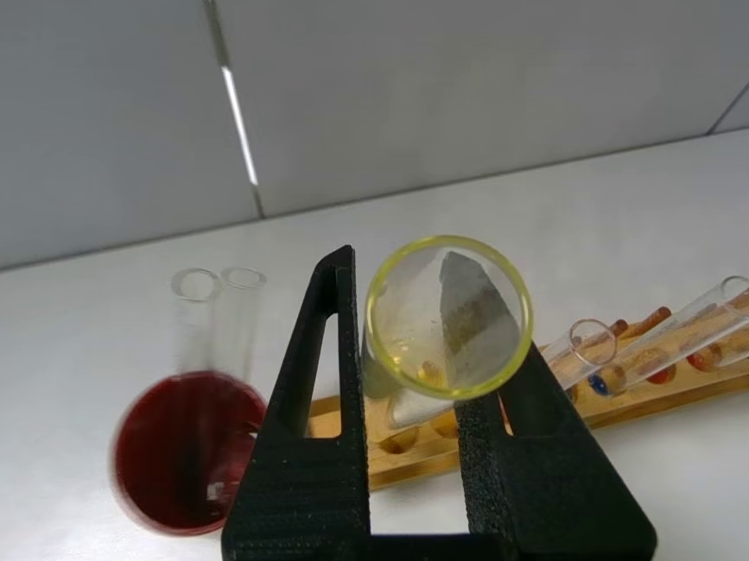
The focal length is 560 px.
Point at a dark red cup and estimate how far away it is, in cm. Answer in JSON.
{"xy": [185, 438], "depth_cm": 33.4}
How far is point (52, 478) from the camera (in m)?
0.363
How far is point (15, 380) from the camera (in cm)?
39.6
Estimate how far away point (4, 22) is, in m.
0.260
